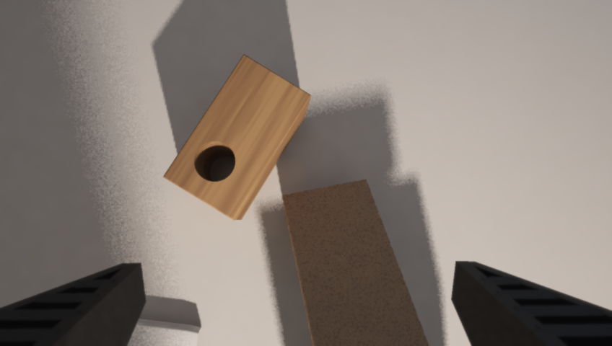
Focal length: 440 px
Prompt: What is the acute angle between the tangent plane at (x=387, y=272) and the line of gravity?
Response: 56°

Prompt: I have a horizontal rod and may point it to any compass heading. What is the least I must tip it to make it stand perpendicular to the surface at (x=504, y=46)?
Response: 90°

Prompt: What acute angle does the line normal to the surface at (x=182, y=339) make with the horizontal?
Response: 90°

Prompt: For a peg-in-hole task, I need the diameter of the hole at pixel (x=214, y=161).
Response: 18 millimeters

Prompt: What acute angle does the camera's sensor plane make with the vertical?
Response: 83°

